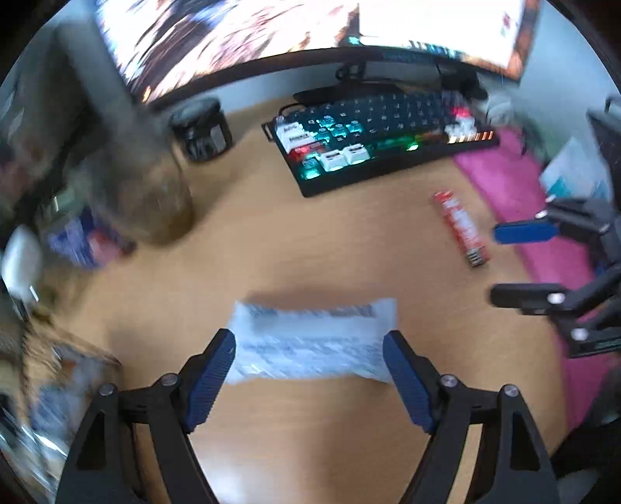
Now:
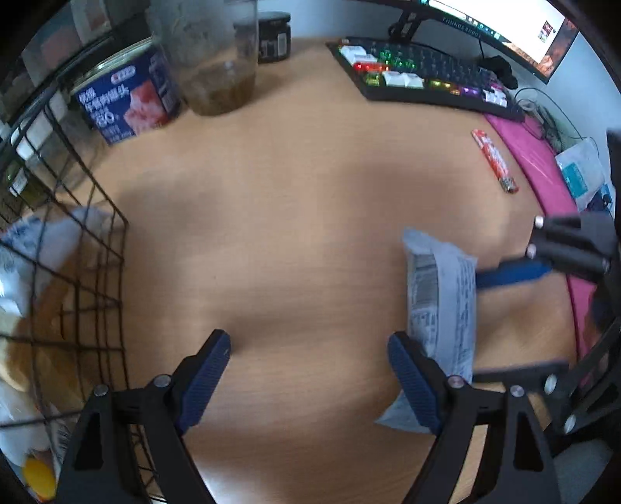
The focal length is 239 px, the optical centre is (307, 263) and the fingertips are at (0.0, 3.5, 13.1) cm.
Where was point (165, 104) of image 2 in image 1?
[121, 242]
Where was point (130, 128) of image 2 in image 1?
[99, 266]
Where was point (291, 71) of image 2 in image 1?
[233, 167]
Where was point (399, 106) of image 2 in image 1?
[344, 192]
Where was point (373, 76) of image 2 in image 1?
[310, 165]
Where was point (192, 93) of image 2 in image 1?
[137, 235]
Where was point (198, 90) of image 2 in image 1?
[141, 232]
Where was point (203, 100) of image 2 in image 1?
[149, 239]
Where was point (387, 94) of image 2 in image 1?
[329, 183]
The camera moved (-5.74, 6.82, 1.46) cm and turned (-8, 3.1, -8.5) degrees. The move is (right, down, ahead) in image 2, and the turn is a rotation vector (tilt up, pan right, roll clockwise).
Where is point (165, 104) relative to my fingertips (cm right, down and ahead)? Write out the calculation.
In image 1: (121, 242)
Lens distortion: too large to triangulate
Estimated depth ≈ 14.8 cm
Right of the camera ≈ -12.6 cm
Down from the camera ≈ -14.1 cm
Offset = (right, down, depth) − fingertips = (-12.6, -14.1, 14.8) − (0.0, 3.5, 13.1) = (-12.6, -17.6, 1.7) cm
Would the fingertips close on that exact spot? no
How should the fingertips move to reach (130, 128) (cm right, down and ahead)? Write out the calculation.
In image 1: (99, 266)
Lens distortion: too large to triangulate
Estimated depth ≈ 15.0 cm
Right of the camera ≈ -16.7 cm
Down from the camera ≈ -12.8 cm
Offset = (right, down, depth) − fingertips = (-16.7, -12.8, 15.0) − (0.0, 3.5, 13.1) = (-16.7, -16.3, 1.9) cm
Would the fingertips close on that exact spot? no
